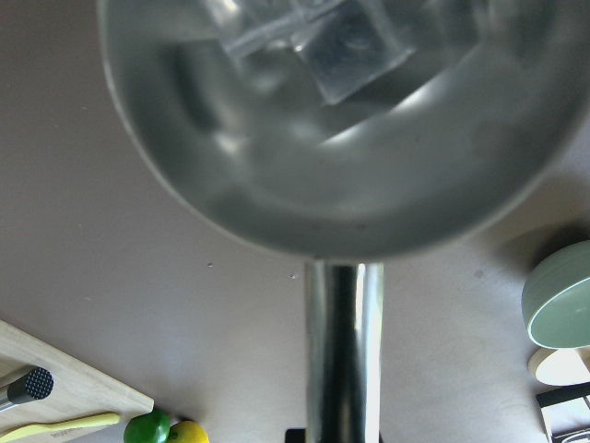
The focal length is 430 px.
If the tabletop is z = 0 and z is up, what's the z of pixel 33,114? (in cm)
0.0 cm
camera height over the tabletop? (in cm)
26.1 cm
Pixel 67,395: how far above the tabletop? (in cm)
1.5 cm
